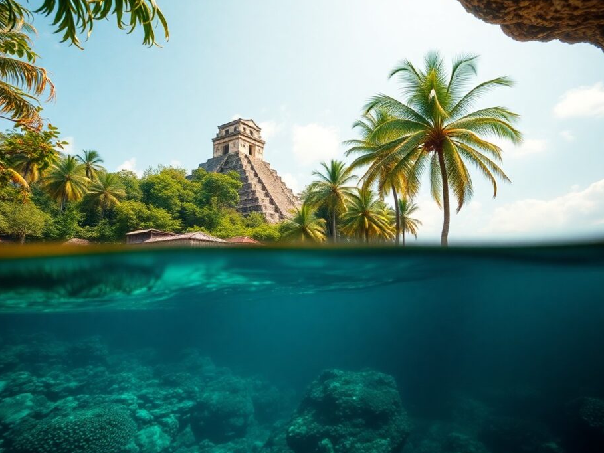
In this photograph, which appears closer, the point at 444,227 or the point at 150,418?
the point at 150,418

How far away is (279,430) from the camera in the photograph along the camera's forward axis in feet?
34.6

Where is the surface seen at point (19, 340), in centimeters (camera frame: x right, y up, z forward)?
(-1689, -680, 1891)

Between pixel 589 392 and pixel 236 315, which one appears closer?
pixel 589 392

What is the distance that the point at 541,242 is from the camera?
882 cm

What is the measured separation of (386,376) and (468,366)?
25.4m

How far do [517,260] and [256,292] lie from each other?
35.9 ft

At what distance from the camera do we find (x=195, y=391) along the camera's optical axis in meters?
13.3

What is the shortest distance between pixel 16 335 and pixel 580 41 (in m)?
31.6

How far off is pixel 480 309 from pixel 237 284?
19678mm

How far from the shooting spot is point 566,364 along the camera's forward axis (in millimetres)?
22125

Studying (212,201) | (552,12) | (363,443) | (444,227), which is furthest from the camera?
(212,201)

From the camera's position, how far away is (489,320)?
91.6 ft

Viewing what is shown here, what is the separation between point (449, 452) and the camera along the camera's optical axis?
887 cm

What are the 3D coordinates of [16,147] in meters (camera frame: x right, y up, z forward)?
(-5.57, 1.56, 6.18)

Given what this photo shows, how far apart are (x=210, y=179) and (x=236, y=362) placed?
24.3m

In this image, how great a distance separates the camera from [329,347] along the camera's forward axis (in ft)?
135

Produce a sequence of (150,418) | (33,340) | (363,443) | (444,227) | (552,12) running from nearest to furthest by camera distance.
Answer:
(552,12)
(363,443)
(150,418)
(444,227)
(33,340)

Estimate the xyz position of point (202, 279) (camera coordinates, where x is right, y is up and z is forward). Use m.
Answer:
(-3.59, -1.89, 11.39)

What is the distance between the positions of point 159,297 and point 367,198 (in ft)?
61.5

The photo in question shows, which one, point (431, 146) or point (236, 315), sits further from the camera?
point (236, 315)

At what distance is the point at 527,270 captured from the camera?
1313 centimetres

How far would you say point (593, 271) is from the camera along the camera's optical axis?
1325 centimetres
